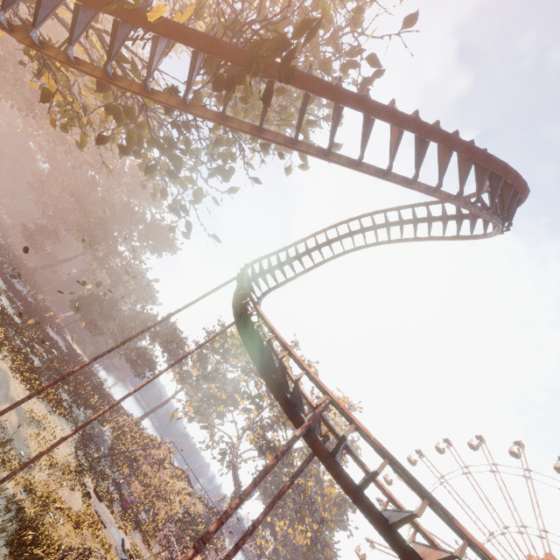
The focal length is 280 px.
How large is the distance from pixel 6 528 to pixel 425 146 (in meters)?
18.1

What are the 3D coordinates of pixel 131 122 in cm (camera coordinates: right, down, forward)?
(-466, -496, 879)

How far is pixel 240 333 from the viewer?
1160 centimetres

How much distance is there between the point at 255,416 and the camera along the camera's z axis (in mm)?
44625

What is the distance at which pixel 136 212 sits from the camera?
5603cm

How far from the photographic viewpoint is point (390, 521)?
21.1 feet

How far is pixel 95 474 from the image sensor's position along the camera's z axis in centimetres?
2336

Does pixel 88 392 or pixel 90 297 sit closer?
pixel 88 392

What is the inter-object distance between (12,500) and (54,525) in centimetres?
441

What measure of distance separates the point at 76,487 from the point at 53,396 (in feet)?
22.6

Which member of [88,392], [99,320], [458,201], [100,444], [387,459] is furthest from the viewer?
[99,320]

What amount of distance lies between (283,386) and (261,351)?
5.82ft

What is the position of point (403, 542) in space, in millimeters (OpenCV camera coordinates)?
(2736, 5810, 6188)

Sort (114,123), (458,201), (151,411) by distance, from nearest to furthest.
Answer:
(458,201) → (151,411) → (114,123)

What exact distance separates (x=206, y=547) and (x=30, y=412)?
98.3ft

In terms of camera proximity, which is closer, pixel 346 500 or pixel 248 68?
pixel 248 68

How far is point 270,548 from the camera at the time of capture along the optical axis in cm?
5909

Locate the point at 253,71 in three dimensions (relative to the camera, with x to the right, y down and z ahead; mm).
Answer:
(-581, -4545, 6098)

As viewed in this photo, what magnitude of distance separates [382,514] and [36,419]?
2074 centimetres

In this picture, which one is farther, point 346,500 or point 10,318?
point 346,500

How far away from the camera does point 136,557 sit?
70.5 feet

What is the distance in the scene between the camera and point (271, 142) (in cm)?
727

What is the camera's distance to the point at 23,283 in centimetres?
4197
